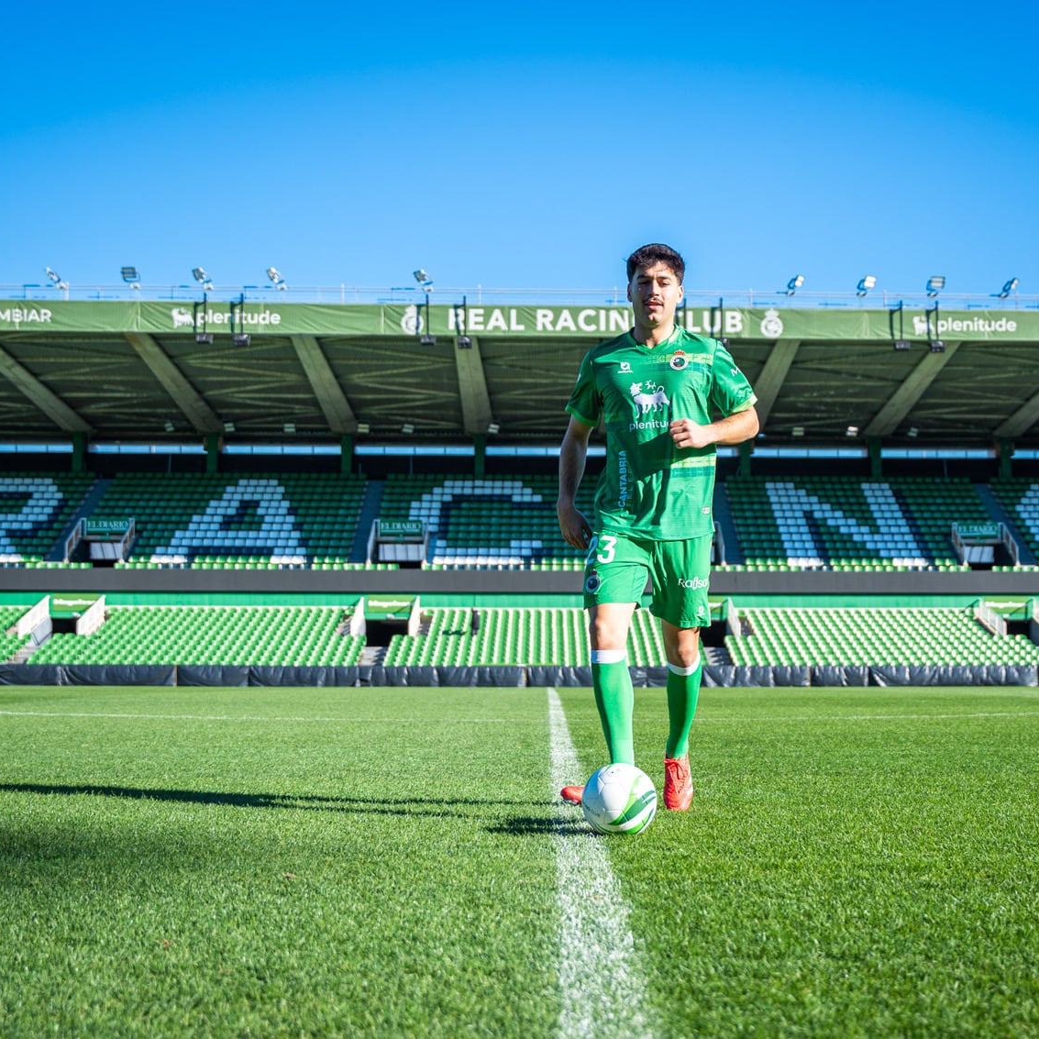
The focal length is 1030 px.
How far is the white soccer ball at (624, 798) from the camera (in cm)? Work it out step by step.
Edges: (582, 798), (657, 798)
Real size ≈ 26.4 cm
Apparent size = 657 - 582 = 75 px
Distance from the camera = focal length × real size / apparent size = 1030 × 26.4 / 75 = 362.6 cm
